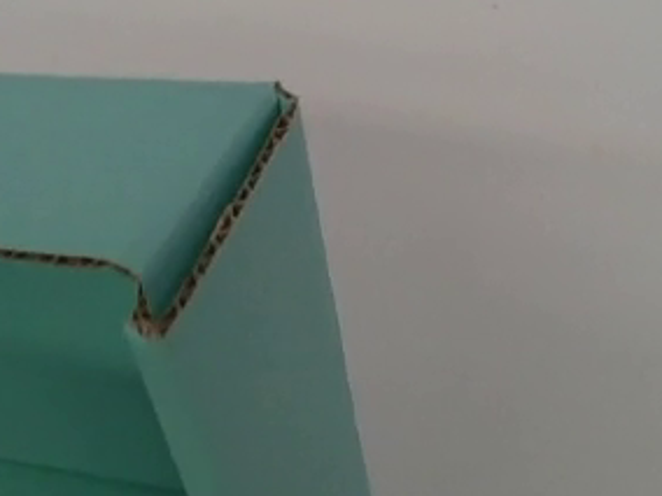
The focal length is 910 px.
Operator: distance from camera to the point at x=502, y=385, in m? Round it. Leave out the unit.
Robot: 0.30
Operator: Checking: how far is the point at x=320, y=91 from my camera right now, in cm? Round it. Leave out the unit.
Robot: 38
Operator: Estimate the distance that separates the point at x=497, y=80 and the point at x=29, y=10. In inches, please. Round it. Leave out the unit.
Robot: 9
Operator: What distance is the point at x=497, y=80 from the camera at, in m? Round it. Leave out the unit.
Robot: 0.38
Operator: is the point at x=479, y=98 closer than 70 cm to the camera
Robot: Yes.
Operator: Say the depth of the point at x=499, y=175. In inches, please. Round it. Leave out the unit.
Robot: 14
